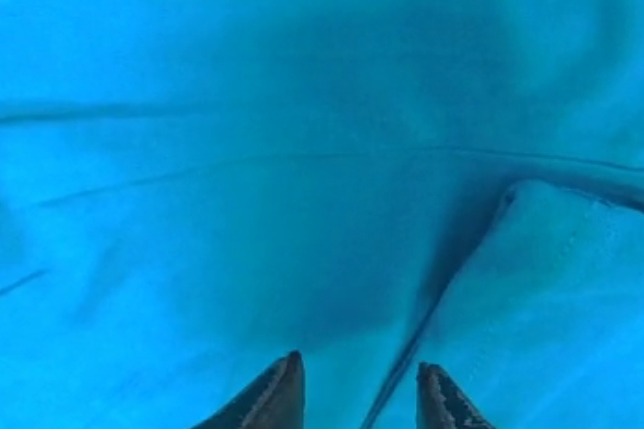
Query: Is the arm lined up on the smooth blue cloth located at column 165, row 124, give or take 40 millimetres? Write 1 for yes and 0 for no.
Result: 0
